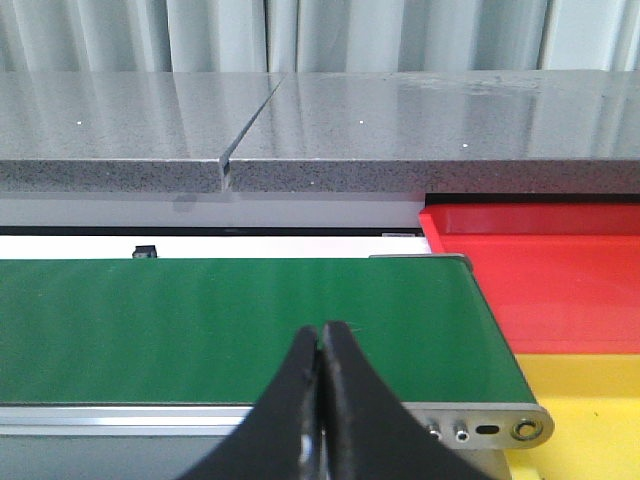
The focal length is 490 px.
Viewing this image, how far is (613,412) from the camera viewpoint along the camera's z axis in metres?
0.326

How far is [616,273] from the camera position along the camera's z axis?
484 millimetres

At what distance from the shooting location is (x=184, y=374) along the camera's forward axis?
273 mm

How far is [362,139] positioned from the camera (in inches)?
23.19

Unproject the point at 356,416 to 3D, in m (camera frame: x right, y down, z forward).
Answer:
(0.006, 0.029, 0.075)

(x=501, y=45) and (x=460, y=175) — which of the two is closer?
(x=460, y=175)

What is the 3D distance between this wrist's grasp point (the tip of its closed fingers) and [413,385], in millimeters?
162

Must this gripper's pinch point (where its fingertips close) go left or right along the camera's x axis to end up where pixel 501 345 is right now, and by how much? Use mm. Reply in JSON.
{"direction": "right", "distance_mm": 105}

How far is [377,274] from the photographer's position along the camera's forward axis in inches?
14.26

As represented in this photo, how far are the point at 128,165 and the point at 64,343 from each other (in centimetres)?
27.5

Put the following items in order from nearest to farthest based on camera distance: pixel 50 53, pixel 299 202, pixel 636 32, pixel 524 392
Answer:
pixel 524 392 → pixel 299 202 → pixel 636 32 → pixel 50 53

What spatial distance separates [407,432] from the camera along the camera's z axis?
0.230ft

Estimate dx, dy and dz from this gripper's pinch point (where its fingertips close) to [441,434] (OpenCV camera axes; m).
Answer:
(0.060, 0.072, 0.133)

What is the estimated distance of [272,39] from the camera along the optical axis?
42.36 inches

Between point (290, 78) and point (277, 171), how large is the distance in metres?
0.536

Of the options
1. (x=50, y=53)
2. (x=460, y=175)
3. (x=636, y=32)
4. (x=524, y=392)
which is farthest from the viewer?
(x=50, y=53)

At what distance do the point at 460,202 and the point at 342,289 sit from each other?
260 mm

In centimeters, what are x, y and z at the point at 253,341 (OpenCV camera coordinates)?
(-3.8, 6.8, 29.7)

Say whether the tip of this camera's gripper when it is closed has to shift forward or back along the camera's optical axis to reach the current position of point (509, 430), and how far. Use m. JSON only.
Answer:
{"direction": "forward", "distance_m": 0.133}

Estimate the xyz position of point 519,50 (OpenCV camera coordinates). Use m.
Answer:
(0.440, -0.387, 1.080)

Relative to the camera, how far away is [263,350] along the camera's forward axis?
290 mm

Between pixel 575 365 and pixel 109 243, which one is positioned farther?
pixel 109 243

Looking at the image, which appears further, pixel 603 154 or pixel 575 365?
pixel 603 154

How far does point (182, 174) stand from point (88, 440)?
0.320 meters

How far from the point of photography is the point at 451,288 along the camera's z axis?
345 millimetres

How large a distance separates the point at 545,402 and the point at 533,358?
3.0 cm

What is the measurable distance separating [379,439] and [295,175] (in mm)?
471
